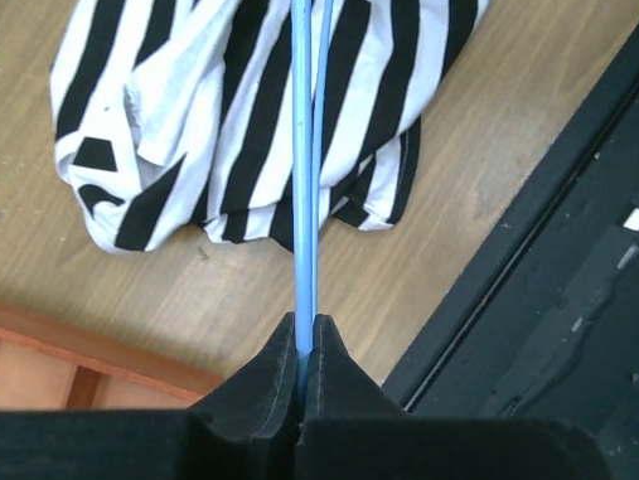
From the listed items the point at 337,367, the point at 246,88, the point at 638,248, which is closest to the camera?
the point at 337,367

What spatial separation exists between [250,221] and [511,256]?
0.632 feet

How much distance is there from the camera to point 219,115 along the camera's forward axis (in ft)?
1.084

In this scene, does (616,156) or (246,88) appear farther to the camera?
(616,156)

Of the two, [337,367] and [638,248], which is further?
[638,248]

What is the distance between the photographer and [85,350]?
1.073 ft

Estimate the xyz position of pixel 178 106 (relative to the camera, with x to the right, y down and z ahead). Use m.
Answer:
(-0.086, -0.082, 0.308)

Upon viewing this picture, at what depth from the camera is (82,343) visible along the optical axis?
338mm

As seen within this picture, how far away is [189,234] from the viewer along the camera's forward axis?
0.364m

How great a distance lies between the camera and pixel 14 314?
13.75 inches

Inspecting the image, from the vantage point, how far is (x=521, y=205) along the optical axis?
0.362 metres

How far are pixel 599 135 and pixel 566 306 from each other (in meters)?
0.129

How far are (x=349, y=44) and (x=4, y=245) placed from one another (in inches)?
11.27

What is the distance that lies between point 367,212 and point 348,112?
0.221ft

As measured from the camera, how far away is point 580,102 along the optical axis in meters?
0.357

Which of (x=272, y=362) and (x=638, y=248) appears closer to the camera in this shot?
(x=272, y=362)

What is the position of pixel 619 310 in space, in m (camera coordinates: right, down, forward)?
(0.222, 0.052, 0.356)

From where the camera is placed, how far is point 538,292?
359mm

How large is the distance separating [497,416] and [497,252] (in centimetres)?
12.1

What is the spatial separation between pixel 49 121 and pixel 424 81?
268 millimetres

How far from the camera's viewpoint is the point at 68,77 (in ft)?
1.119

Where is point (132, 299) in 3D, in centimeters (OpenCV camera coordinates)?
(-13.8, 4.4, 36.5)

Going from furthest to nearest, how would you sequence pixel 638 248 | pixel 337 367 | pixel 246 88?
pixel 638 248 → pixel 246 88 → pixel 337 367
